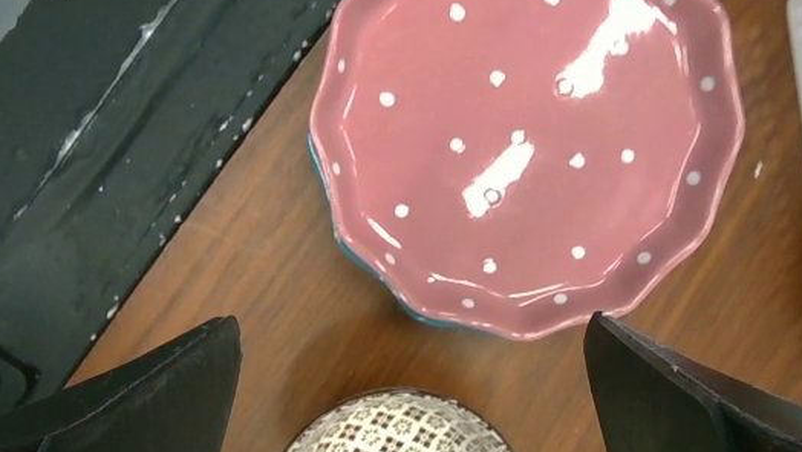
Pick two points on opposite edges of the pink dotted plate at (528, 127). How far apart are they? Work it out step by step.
Real size ≈ 19.3 cm
Edge pixels: (320, 168), (731, 65)
Size in the image = √((731 − 320)² + (168 − 65)²) = 424 px
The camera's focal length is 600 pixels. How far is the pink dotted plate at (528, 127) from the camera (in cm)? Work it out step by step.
Depth = focal length × real size / size in the image = 600 × 19.3 / 424 = 27.3 cm
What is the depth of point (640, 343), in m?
0.12
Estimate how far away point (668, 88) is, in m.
0.28
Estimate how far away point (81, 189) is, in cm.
28.8
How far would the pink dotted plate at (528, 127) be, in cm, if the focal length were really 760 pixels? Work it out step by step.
Depth = focal length × real size / size in the image = 760 × 19.3 / 424 = 34.6 cm
